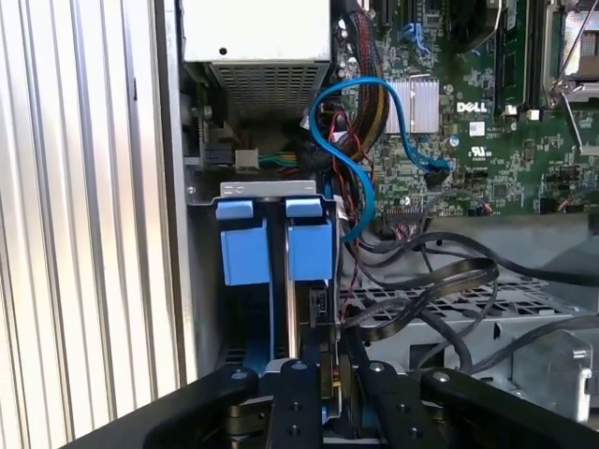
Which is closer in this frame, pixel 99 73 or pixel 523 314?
pixel 523 314

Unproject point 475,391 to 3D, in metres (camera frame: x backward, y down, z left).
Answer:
(-0.091, 0.040, -0.044)

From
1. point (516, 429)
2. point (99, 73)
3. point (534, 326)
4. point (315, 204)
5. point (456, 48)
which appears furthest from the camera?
point (99, 73)

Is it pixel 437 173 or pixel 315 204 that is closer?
pixel 315 204

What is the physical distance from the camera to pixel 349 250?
315mm

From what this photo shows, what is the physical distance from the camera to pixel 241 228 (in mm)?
176

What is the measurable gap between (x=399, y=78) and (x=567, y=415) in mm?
256

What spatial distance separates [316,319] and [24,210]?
275 mm

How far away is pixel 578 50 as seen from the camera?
311mm

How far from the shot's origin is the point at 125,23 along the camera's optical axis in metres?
0.302

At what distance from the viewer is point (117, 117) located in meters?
0.309

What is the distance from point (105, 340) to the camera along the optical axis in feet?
1.062

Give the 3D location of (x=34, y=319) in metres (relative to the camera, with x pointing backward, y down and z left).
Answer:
(-0.316, 0.078, 0.228)

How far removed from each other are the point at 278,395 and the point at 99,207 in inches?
11.18

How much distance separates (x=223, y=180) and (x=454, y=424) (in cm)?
15.7

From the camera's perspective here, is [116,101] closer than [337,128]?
No

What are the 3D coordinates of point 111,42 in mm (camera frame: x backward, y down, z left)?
(-303, -155, 154)

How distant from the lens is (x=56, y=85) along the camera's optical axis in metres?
0.302

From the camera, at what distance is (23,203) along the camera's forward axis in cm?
30.7

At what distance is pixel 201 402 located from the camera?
0.289 ft

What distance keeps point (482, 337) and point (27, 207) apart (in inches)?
14.50

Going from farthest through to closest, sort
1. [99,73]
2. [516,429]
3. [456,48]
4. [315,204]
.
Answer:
[99,73] > [456,48] > [315,204] > [516,429]

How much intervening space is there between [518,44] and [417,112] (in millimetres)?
90
